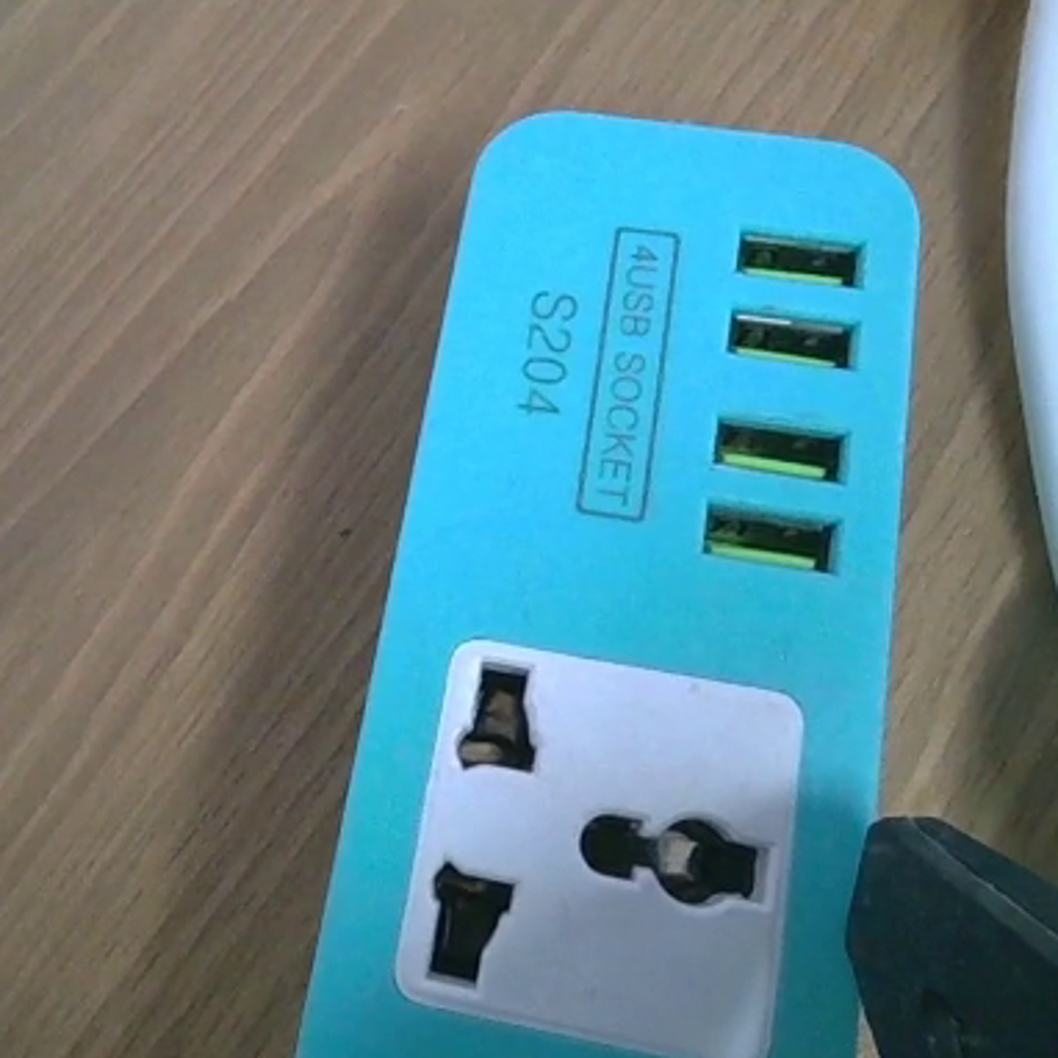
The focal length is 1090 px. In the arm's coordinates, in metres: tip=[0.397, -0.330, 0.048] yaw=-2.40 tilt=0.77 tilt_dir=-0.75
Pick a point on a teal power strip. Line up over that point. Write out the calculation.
Teal power strip: pixel (616, 785)
Where the gripper would land: (419, 895)
Error right in the picture ~ 0.019 m
Error up in the picture ~ 0.010 m
Picture right, in the arm's axes = (cos(yaw), sin(yaw)) = (cos(-2.40), sin(-2.40)) = (-0.737, -0.675)
Picture up, in the arm's axes = (-sin(yaw), cos(yaw)) = (0.675, -0.737)
Move = error right * picture right + error up * picture up = 0.019 * (-0.737, -0.675) + 0.010 * (0.675, -0.737) = (-0.007, -0.020) m
Target = tip + move = (0.397, -0.330) + (-0.007, -0.020) = (0.390, -0.350) m
Length of the move = sqrt((-0.007)**2 + (-0.020)**2) = 0.021 m
Lined up to begin with (within 0.02 m)? 0.021 >= 0.02, so no
